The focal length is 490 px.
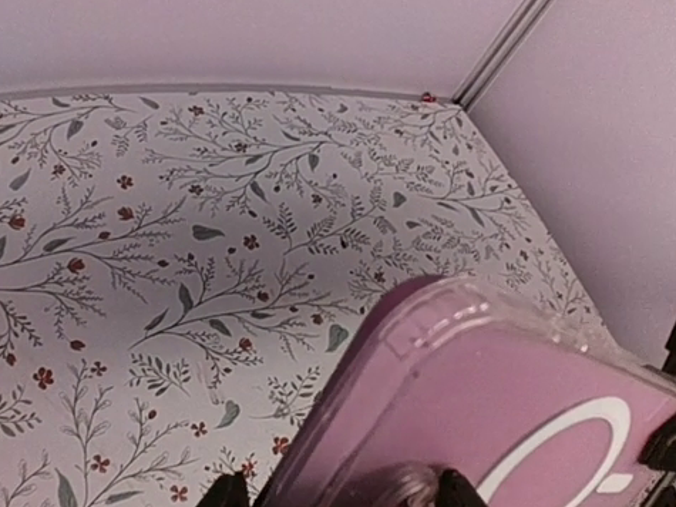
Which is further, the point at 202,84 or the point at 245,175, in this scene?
the point at 202,84

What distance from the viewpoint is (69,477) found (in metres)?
0.29

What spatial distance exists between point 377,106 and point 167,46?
33.0 centimetres

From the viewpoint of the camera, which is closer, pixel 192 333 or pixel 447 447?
pixel 447 447

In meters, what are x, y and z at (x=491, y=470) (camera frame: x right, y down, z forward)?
(0.034, 0.048, 0.097)

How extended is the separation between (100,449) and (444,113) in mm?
714

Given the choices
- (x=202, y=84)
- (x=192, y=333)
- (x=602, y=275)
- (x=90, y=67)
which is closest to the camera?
(x=192, y=333)

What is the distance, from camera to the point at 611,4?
60.7 cm

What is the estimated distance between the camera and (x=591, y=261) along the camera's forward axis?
28.09 inches

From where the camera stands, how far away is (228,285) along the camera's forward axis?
43.7cm

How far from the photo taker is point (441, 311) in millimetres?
75

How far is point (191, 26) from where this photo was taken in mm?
513

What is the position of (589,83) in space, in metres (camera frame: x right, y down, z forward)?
(0.400, -0.270, 0.669)

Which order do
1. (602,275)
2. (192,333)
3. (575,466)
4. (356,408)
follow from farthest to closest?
1. (602,275)
2. (192,333)
3. (575,466)
4. (356,408)

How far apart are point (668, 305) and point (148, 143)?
0.73m

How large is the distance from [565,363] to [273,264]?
39.8 centimetres

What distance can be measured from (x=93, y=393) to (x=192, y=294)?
127 millimetres

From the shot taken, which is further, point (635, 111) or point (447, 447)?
point (635, 111)

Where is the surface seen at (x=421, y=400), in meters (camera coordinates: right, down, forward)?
(0.014, 0.025, 0.079)

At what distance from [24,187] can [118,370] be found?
0.21 m

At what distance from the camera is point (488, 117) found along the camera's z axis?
84.6 centimetres

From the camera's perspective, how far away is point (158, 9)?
473 millimetres

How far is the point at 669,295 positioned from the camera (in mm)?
606
